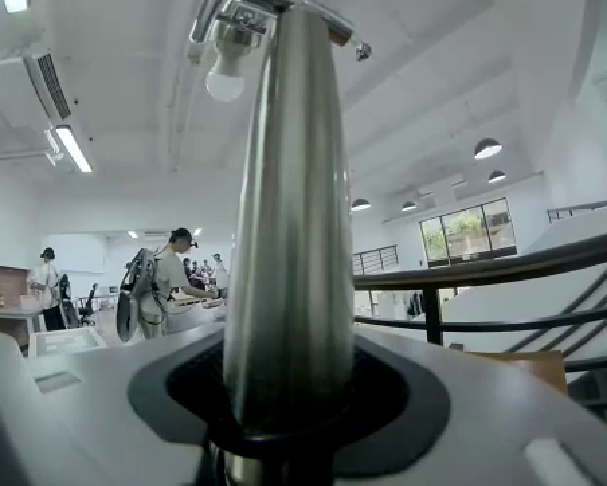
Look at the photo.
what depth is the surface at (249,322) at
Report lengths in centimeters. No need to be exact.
7
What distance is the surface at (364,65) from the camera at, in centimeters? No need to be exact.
229
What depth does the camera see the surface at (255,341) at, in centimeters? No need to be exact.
7
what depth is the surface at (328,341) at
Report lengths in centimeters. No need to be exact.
7
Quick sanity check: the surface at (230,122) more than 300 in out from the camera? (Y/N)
N
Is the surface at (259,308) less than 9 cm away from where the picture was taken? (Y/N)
Y
